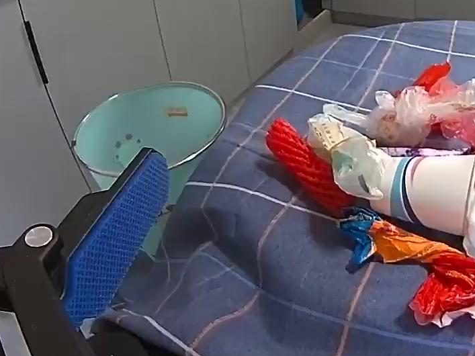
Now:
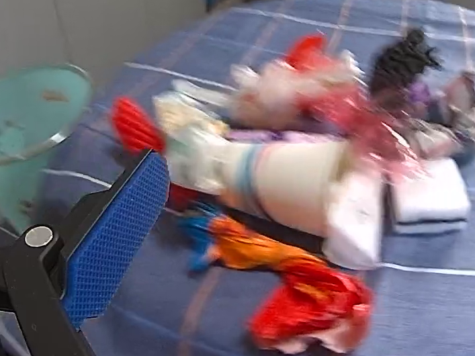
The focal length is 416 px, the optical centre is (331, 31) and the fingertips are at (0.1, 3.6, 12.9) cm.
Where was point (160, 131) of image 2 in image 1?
[317, 148]
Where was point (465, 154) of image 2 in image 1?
out of view
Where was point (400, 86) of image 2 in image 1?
out of view
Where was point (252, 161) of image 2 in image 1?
[405, 173]
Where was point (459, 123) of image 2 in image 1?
out of view
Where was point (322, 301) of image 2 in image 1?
[470, 283]
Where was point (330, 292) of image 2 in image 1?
out of view
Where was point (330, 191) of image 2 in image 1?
[471, 197]
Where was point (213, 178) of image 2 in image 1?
[376, 187]
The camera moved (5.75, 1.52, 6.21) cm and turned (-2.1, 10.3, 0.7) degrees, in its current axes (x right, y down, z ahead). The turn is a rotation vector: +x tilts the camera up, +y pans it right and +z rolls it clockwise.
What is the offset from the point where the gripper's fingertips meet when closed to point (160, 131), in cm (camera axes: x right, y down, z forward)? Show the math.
In image 1: (317, 148)
Lens distortion: too large to triangulate
Depth by eye ≈ 30.9 cm
Right of the camera ≈ -13.8 cm
Down from the camera ≈ 8.1 cm
From the fingertips = (right, down, depth) - fingertips = (-13.8, 8.1, 30.9) - (0.1, 3.6, 12.9) = (-13.9, 4.5, 18.0) cm
Would closing now pinch that exact spot? no
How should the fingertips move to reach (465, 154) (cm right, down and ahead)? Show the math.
In image 1: out of view, so can't triangulate
Depth by eye ≈ 35.6 cm
Right of the camera ≈ 12.3 cm
Down from the camera ≈ 11.4 cm
From the fingertips = (right, down, depth) - fingertips = (12.3, 11.4, 35.6) - (0.1, 3.6, 12.9) = (12.2, 7.8, 22.7) cm
Would closing now pinch that exact spot? no
